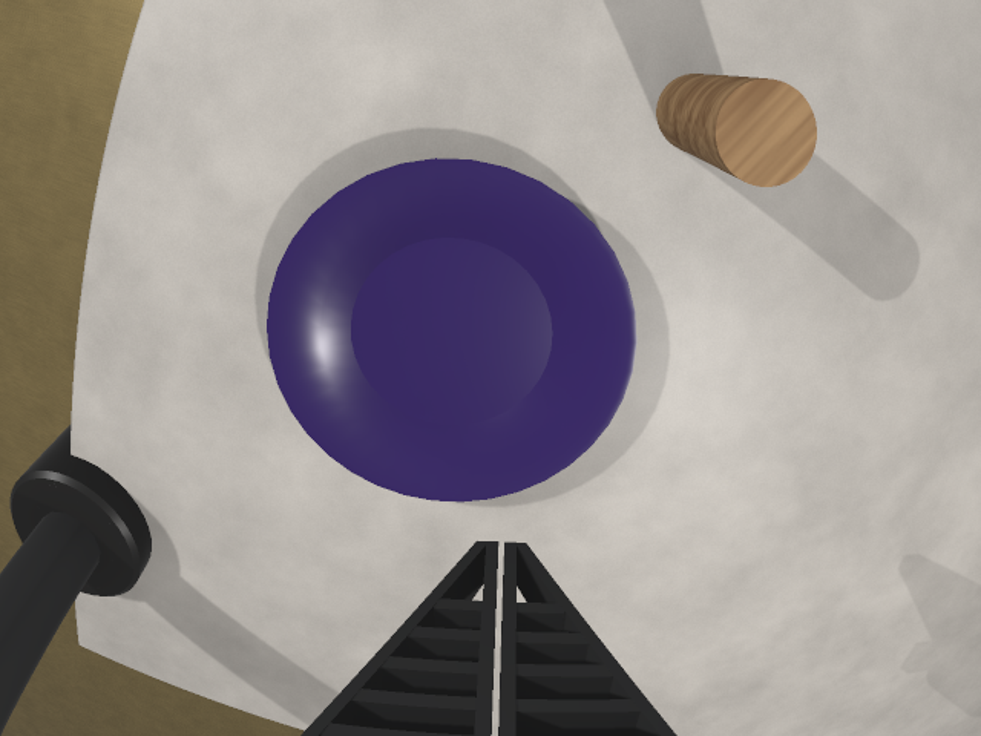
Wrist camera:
need to line up on the cylinder at [739, 124], how much each way
A rough figure will do. Spell it out.
Answer:
Right by six centimetres, up by six centimetres.
How far does the hand have to reach forward to get level with the cylinder at [739, 124]? A rough figure will do. Spell it out.
Answer:
Ten centimetres.
The plate at [451, 330] sits on which side of the fingers, left or right?
Answer:
Left.
